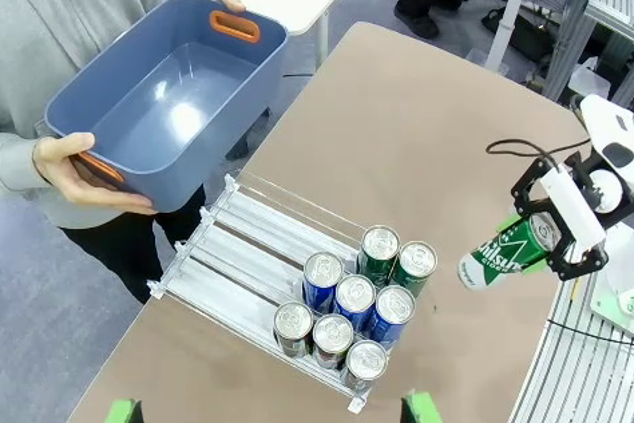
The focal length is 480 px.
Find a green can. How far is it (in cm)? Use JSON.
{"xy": [380, 245], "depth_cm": 63.0}
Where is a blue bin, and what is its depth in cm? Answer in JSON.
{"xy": [183, 83], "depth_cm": 65.4}
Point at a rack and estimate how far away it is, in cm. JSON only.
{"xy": [240, 265], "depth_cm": 77.8}
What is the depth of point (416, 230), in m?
0.792
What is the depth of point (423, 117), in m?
0.890
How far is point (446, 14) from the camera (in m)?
2.332
